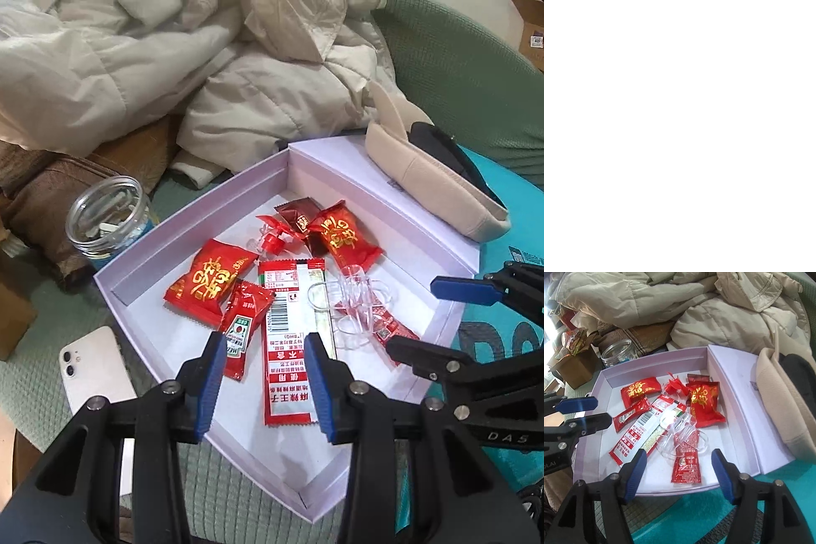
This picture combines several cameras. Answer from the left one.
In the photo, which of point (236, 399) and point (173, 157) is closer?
point (236, 399)

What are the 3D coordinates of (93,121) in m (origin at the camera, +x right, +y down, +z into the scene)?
(-0.148, -0.126, 0.148)

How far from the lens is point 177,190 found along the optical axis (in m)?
0.289

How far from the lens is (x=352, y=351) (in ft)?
0.641

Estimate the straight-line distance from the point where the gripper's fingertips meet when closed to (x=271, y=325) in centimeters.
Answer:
6.5

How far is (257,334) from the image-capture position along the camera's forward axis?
0.201 meters

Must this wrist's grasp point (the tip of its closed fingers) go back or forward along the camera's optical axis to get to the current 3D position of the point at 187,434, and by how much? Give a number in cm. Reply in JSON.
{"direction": "back", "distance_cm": 6.9}

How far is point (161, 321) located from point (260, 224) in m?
0.136

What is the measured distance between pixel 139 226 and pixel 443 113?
603 millimetres

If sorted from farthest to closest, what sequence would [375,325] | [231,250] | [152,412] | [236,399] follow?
[231,250]
[375,325]
[236,399]
[152,412]

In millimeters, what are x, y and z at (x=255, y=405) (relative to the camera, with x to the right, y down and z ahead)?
(-11, 99, 172)

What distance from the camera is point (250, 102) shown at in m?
0.259

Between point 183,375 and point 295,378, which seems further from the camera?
point 295,378

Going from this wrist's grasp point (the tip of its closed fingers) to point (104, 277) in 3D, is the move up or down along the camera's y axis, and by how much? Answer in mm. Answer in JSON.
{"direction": "up", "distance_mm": 28}

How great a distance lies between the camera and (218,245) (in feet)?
0.757

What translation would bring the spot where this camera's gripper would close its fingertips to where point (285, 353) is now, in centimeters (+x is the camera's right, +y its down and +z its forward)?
(1.4, 2.8, 5.4)

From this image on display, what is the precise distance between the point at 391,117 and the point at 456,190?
4.44 inches

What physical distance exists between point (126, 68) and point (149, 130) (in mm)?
110

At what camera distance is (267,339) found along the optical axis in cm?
19.0

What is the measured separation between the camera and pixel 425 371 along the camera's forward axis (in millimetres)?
111

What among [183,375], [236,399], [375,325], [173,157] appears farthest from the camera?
[173,157]

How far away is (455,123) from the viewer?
0.390 m

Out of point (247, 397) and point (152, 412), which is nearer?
point (152, 412)

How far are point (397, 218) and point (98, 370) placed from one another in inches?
11.51

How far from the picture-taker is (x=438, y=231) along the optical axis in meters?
0.193

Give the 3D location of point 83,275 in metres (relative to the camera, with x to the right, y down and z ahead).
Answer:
(-0.201, 0.005, 0.221)

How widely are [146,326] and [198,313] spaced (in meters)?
0.051
